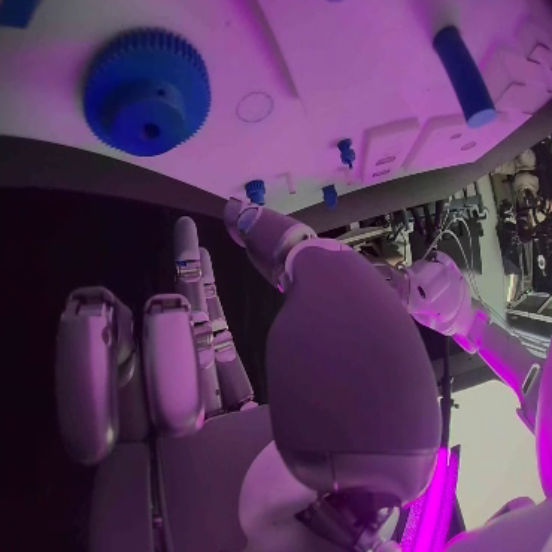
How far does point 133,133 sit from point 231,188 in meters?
0.141

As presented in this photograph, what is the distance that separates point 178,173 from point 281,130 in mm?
88

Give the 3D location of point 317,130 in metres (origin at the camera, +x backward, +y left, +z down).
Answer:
(-0.148, -0.035, -0.095)

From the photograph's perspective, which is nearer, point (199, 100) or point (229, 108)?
point (199, 100)

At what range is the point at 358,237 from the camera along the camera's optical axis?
165.9cm

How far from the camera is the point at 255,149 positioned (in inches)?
6.08

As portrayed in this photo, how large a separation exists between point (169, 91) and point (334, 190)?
0.807ft

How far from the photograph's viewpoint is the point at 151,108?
0.207 feet

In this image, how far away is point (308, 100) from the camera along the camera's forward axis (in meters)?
0.113

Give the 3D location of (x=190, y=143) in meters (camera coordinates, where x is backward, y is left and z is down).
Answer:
(-0.122, 0.058, -0.075)

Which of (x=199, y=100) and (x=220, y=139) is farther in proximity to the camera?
(x=220, y=139)

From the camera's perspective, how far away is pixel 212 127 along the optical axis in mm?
115

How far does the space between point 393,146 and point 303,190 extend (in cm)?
12.8

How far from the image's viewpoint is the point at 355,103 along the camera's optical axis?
12.1cm

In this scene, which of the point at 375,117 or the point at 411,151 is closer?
the point at 375,117

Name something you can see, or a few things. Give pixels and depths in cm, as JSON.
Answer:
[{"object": "gear", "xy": [145, 91], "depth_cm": 5.8}]

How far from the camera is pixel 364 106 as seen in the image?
12.5 centimetres

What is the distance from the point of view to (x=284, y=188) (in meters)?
0.251
